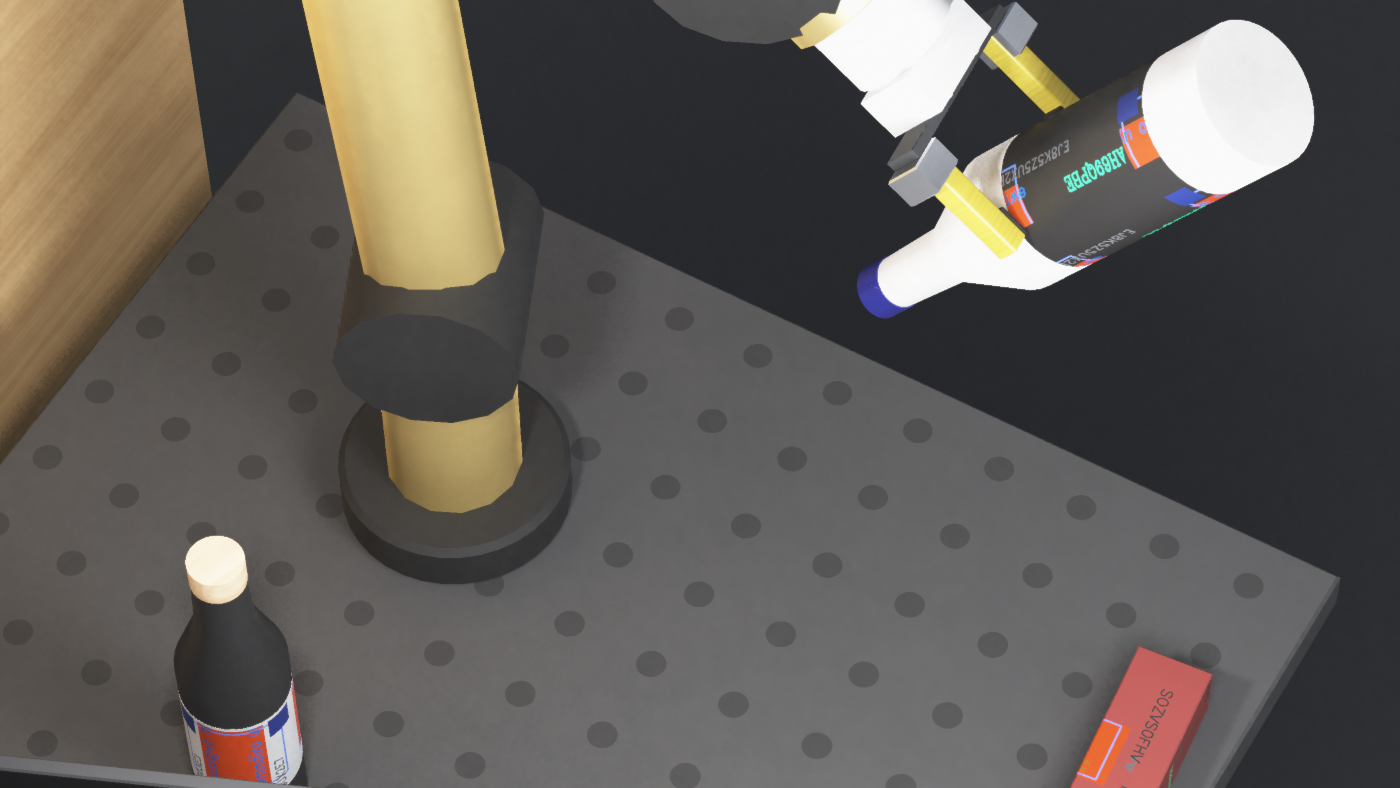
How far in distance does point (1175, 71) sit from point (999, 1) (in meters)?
1.60

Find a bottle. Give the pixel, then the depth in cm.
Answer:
(1117, 166), 242.4 cm

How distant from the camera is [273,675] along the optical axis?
2558mm

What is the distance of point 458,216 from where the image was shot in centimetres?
253.4

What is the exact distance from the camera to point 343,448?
2.77m

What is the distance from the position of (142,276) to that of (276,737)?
0.57 metres

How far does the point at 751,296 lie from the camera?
12.517 ft

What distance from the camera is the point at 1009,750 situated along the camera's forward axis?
8.844 feet

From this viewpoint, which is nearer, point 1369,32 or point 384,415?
point 384,415

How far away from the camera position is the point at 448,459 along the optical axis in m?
2.70

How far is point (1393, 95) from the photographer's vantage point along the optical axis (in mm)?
3923

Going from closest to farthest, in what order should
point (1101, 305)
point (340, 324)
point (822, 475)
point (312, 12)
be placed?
point (312, 12) → point (340, 324) → point (822, 475) → point (1101, 305)

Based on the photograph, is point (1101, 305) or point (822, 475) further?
point (1101, 305)

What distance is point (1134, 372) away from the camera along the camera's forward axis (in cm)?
377.1

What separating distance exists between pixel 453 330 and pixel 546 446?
212mm

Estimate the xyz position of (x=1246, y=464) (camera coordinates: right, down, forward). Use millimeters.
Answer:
(413, 53, 3722)

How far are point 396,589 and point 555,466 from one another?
112mm

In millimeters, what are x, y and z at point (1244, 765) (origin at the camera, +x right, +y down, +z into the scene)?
(394, 269, 3572)
